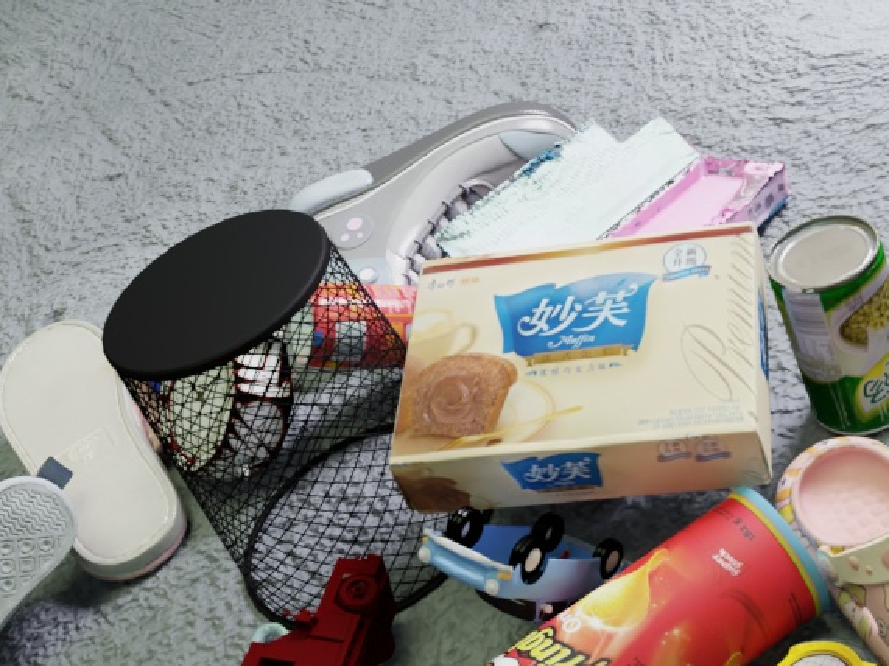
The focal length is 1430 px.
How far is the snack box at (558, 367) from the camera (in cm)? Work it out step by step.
Edge pixels: (404, 367), (767, 367)
Real size ≈ 20.9 cm
Size in pixels = 767 - 404 = 363 px
Depth = focal length × real size / size in pixels = 1430 × 20.9 / 363 = 82.3 cm
